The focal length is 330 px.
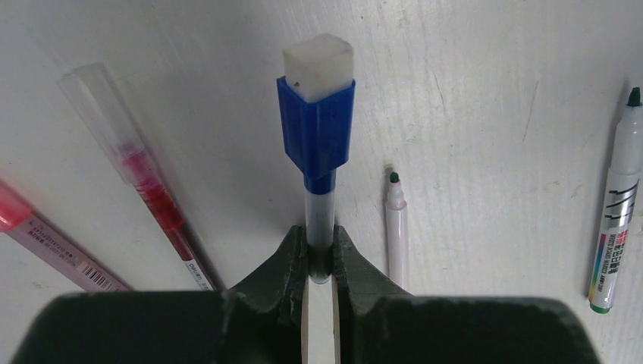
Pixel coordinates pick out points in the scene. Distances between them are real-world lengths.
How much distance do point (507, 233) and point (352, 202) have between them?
0.262ft

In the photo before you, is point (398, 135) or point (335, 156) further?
point (398, 135)

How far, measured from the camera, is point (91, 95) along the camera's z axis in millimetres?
111

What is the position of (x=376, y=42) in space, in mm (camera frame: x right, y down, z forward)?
(16, -46, 107)

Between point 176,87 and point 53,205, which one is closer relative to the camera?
point 176,87

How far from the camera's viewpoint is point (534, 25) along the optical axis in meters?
0.11

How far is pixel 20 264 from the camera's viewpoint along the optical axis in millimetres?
154

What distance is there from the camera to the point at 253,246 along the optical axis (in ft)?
0.51

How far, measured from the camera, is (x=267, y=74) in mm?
111

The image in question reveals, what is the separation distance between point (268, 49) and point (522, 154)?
10.7 centimetres

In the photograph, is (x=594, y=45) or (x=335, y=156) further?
(x=594, y=45)

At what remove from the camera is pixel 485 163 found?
5.32 inches

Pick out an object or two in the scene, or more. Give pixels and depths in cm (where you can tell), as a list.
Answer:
- white table (494, 114): 12.3 cm
- blue cap (316, 136): 7.6 cm
- clear-and-red pen (155, 193)
- short white pen (396, 239): 15.2 cm
- pink pen (46, 239): 13.8 cm
- long white pen (616, 220): 14.8 cm

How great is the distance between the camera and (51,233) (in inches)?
5.48

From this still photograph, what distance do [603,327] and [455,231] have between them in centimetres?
14.9

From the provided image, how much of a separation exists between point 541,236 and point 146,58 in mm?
185

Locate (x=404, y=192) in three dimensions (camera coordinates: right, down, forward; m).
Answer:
(0.034, 0.003, 0.141)

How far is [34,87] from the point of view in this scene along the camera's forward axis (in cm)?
10.9
